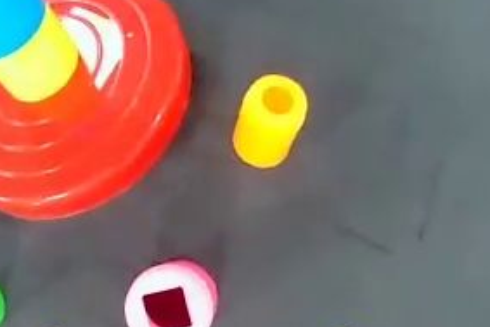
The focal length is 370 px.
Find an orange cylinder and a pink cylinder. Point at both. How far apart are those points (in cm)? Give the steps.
Orange cylinder: pixel (274, 104), depth ≈ 15.8 cm
Pink cylinder: pixel (174, 294), depth ≈ 13.8 cm
Difference in the image plane ≈ 9.1 cm
Depth difference = 15.8 - 13.8 = 2.0 cm
Total distance = √(difference in the image plane² + depth difference²) = √(9.1² + 2.0²) = 9.3 cm
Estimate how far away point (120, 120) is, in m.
0.179
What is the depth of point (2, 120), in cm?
17.9
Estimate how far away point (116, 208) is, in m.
0.194
